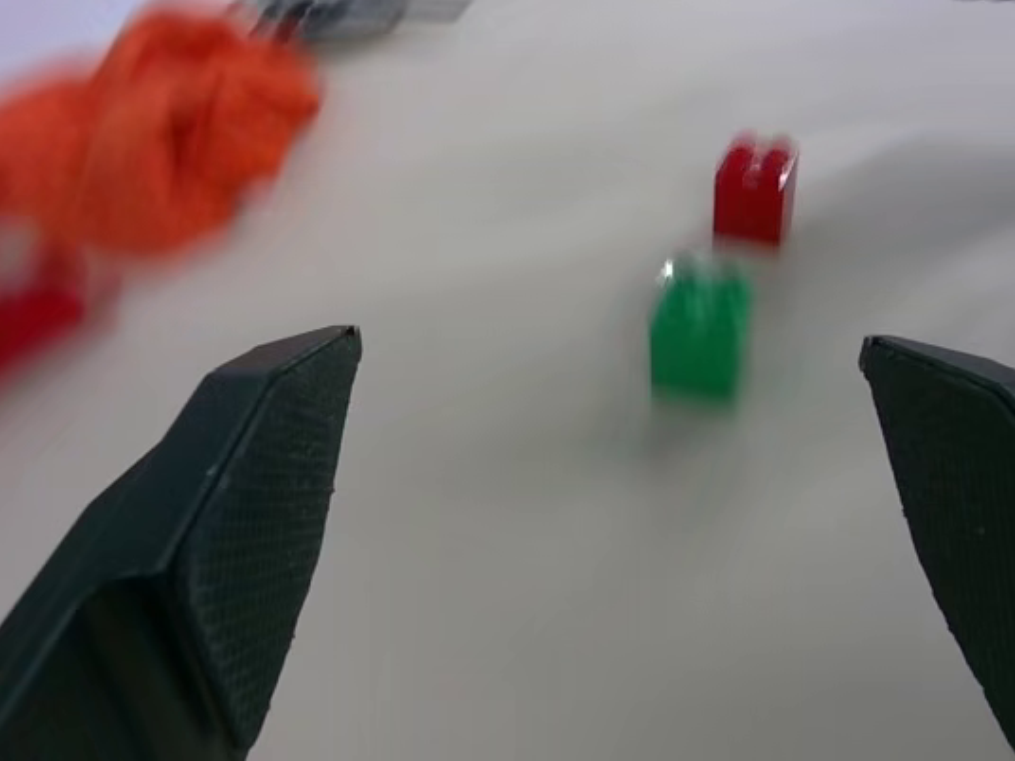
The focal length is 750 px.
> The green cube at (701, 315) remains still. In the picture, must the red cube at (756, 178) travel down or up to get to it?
Down
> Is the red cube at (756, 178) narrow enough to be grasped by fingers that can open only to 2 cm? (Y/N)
N
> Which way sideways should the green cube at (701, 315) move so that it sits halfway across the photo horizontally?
Left
